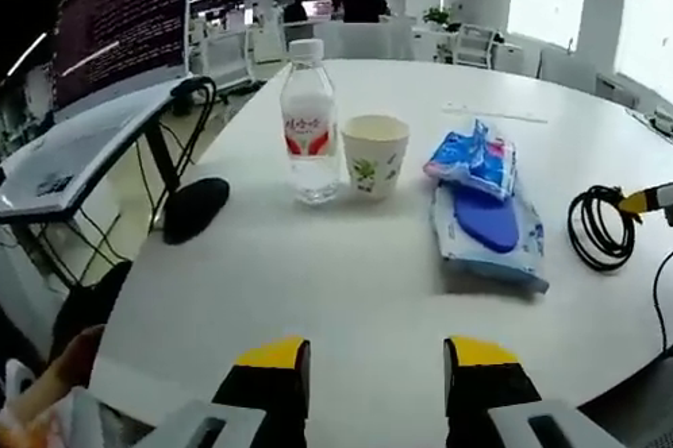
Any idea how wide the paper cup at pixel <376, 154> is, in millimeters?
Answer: 60 mm
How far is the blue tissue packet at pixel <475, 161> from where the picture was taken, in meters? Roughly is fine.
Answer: 0.32 m
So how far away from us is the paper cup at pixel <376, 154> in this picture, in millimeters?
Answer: 279 mm
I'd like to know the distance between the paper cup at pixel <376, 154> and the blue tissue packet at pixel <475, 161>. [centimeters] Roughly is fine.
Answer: 12 cm
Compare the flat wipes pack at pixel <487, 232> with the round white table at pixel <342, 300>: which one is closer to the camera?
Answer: the round white table
